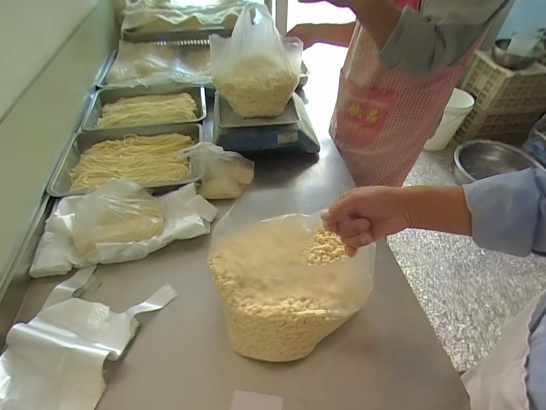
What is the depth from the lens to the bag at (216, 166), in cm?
78.1
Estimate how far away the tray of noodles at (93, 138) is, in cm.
81.4
